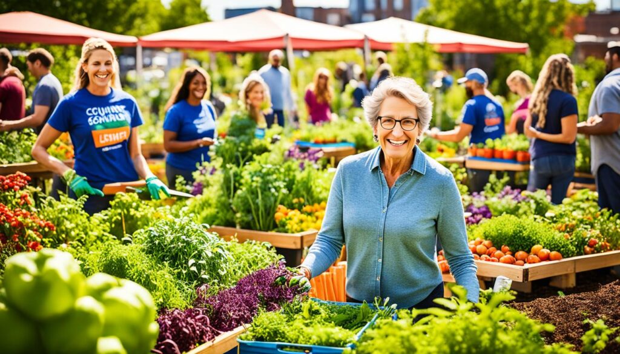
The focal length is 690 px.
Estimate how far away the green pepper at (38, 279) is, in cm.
167.0
